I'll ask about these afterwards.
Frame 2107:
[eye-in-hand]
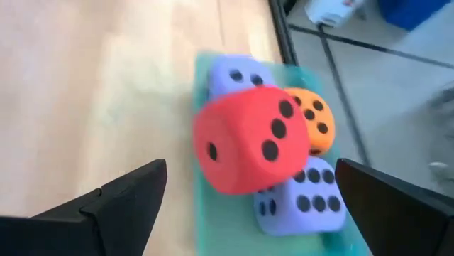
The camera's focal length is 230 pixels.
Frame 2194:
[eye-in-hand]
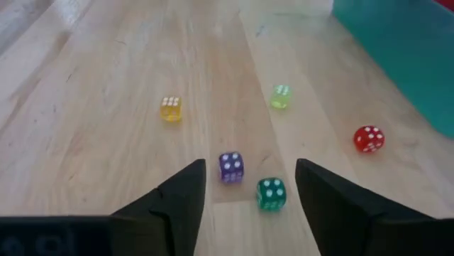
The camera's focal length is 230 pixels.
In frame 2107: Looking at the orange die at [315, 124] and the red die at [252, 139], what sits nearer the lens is the red die.
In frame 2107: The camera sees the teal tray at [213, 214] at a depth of 275 millimetres.
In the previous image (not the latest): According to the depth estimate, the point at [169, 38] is 378 millimetres from the camera.
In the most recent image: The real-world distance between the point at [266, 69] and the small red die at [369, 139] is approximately 116 millimetres.
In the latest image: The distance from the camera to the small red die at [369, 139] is 159 millimetres.
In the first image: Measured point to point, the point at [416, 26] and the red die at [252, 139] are 3614 millimetres apart.
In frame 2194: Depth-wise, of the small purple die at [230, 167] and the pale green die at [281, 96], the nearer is the small purple die.
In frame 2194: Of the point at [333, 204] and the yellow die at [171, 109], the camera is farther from the yellow die at [171, 109].
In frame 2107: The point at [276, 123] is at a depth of 182 millimetres.
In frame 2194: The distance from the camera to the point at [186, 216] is 73 millimetres.
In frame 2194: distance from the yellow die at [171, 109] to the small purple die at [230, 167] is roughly 66 millimetres
